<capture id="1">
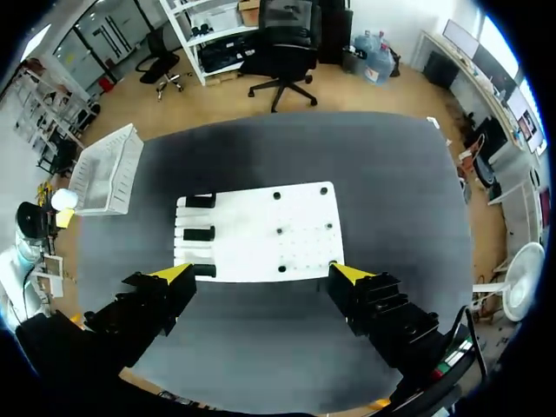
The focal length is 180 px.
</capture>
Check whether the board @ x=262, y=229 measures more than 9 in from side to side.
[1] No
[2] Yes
1
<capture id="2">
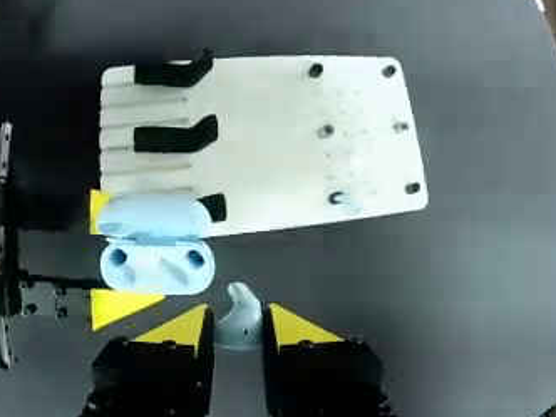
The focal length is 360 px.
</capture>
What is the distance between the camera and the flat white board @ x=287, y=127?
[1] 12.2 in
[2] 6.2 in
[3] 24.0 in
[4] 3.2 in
1
